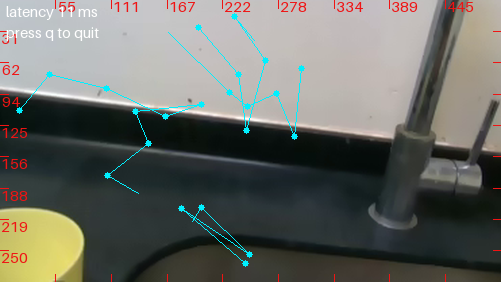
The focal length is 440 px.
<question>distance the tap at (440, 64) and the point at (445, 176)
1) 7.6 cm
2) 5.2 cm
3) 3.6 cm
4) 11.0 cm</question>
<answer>4</answer>
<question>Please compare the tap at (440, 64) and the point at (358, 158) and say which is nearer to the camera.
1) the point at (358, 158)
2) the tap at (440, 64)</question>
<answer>2</answer>
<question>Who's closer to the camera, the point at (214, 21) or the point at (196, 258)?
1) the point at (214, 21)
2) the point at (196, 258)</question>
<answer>2</answer>
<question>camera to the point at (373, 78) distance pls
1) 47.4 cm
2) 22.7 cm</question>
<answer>1</answer>
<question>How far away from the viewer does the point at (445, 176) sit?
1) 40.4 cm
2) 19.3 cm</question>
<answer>1</answer>
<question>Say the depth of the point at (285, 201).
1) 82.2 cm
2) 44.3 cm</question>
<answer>2</answer>
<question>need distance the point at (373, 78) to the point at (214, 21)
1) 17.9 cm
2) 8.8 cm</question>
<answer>1</answer>
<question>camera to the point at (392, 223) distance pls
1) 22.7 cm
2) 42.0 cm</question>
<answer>2</answer>
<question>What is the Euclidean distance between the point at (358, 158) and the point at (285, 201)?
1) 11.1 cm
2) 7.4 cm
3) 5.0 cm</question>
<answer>1</answer>
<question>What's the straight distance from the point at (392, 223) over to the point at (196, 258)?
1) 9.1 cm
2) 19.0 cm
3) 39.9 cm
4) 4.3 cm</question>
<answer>2</answer>
